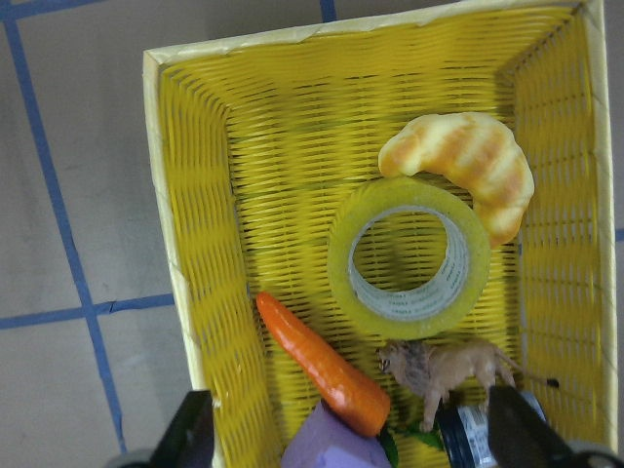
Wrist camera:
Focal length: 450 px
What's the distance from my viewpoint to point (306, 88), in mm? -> 330
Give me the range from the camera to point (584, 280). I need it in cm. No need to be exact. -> 29
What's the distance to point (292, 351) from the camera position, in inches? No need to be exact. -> 14
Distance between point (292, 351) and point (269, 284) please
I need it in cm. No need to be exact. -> 6
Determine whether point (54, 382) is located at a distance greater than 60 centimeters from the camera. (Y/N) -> N
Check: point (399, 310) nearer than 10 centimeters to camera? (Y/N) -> N
